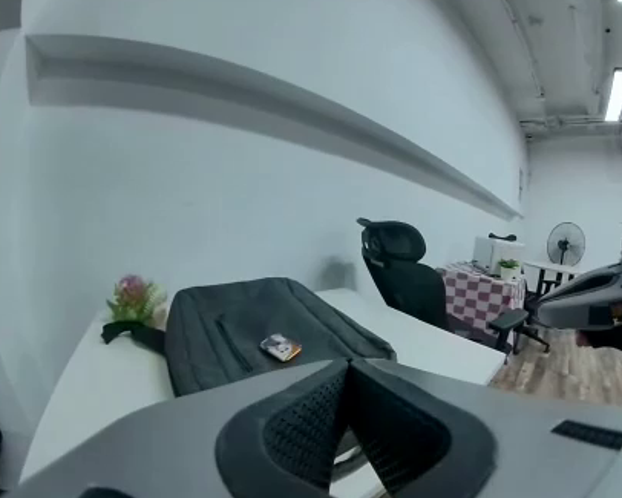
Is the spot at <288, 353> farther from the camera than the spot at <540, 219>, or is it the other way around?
The spot at <540, 219>

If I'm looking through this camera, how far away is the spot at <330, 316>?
45.6 cm

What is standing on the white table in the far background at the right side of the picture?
An electric fan

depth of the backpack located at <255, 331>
42.1 cm

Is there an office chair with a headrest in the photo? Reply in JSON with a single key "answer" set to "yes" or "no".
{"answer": "yes"}

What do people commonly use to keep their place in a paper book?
A bookmark

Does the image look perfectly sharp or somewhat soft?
Somewhat soft

